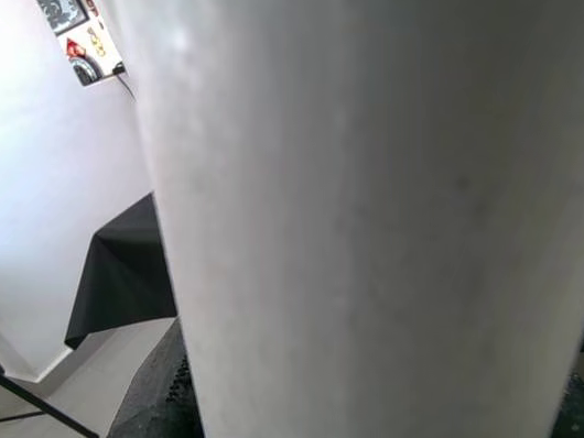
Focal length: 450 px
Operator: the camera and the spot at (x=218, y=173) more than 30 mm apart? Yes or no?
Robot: Yes
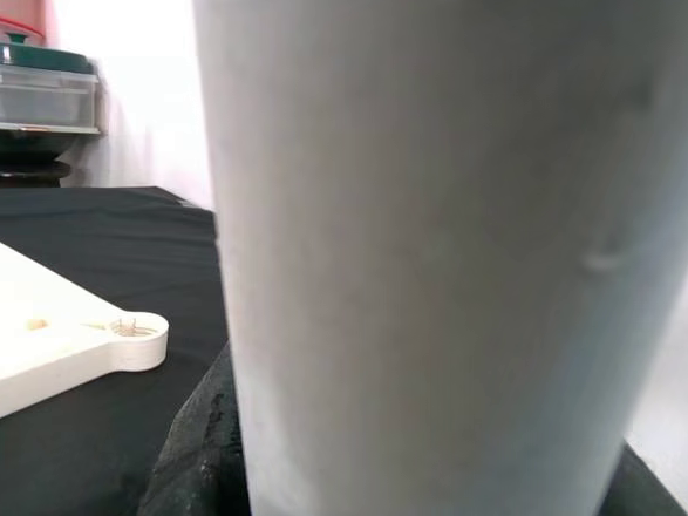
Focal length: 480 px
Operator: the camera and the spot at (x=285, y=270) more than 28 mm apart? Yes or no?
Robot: Yes
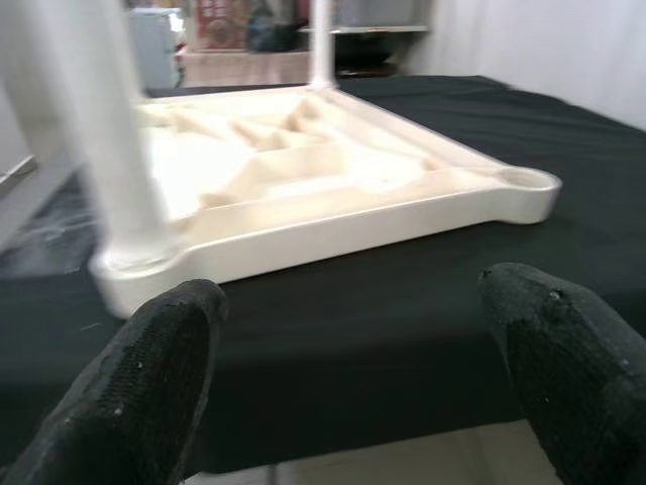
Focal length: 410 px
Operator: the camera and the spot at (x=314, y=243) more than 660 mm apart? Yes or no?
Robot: No
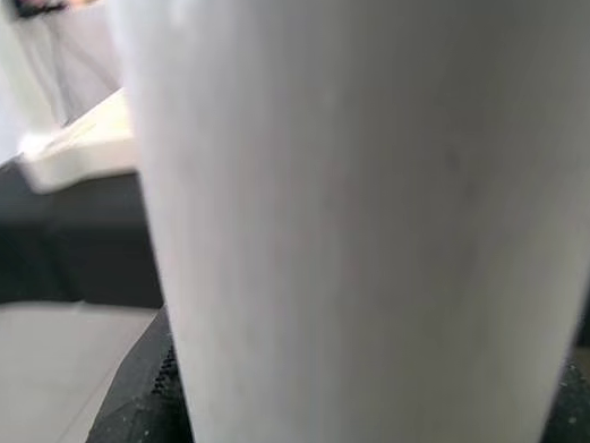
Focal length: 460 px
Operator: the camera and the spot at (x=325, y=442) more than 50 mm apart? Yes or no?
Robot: Yes
